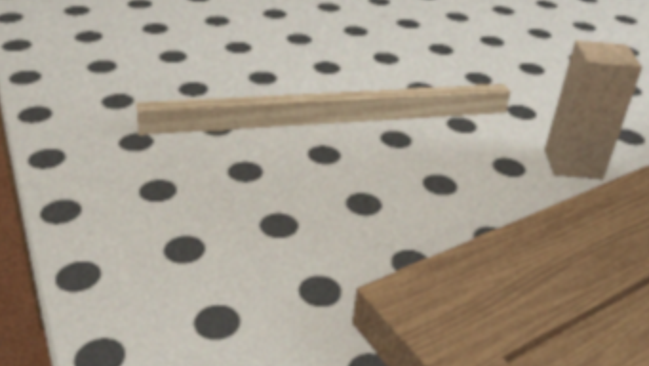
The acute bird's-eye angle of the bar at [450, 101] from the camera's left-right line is 13 deg.
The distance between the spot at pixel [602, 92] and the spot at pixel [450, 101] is 11 cm.
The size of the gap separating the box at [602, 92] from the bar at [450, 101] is 5 cm.
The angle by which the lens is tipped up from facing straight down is 53 deg.
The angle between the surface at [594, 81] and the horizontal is 90 deg.
